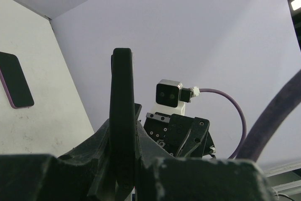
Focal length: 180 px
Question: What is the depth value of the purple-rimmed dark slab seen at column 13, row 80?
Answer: 44.6 cm

